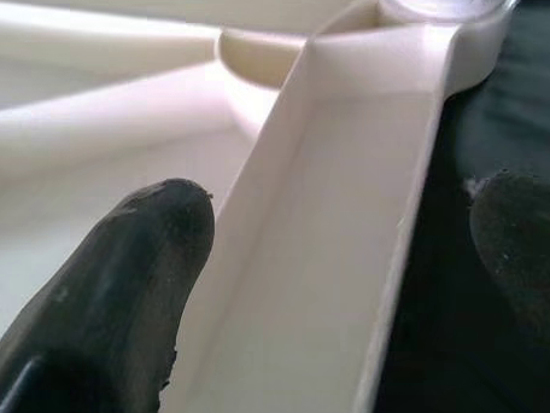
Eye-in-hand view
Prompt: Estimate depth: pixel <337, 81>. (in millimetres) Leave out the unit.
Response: 215

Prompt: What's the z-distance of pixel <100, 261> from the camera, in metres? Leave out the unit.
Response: 0.068

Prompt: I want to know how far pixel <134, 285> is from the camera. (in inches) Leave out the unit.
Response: 2.7

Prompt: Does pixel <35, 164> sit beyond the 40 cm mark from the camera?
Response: No

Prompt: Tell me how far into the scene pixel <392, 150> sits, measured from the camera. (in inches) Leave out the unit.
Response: 7.6

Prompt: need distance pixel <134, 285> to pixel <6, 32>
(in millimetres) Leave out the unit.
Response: 238

